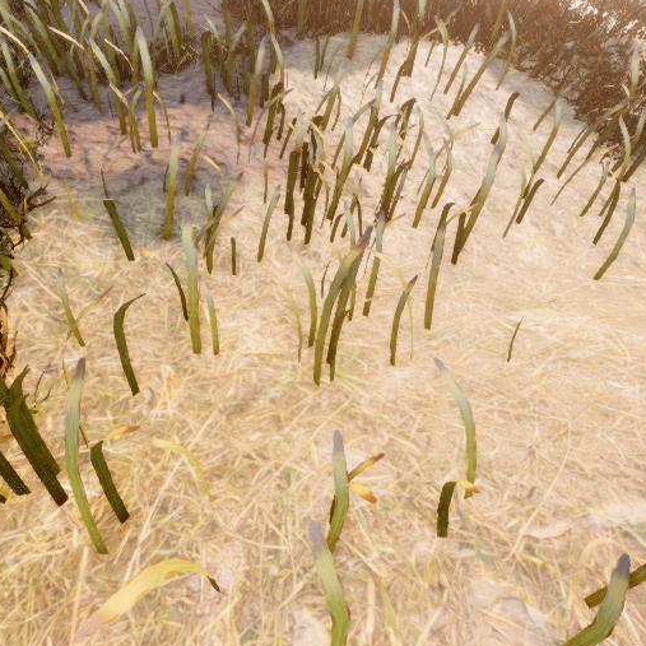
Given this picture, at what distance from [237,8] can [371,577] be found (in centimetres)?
788

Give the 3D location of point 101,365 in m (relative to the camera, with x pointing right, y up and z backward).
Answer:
(-1.60, -0.30, -2.90)

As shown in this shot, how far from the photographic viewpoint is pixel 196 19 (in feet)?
22.3

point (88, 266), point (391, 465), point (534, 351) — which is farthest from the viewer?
point (88, 266)

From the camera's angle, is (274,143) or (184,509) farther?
(274,143)

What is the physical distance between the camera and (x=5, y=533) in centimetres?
192

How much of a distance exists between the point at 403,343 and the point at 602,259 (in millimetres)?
2926

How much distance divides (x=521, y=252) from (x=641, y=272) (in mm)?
1207

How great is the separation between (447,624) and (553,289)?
3254 mm

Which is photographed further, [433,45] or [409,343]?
[433,45]

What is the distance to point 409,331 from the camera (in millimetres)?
3429

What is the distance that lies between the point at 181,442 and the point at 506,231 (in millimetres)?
4092

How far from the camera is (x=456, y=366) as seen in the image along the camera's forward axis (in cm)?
301

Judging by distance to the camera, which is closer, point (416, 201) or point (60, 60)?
point (416, 201)

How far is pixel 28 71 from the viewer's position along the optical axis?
5225 millimetres

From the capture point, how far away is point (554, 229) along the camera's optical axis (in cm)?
497

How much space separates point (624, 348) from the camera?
2.95 meters

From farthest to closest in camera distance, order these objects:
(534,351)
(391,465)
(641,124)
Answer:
(641,124) > (534,351) > (391,465)

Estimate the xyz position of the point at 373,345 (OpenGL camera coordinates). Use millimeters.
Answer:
(408, -181, -3299)

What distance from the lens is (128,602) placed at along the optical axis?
41.5 inches

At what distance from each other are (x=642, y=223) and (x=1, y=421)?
655cm

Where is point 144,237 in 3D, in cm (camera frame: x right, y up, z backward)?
(-169, 81, -380)

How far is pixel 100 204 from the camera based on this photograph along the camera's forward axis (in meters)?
3.85
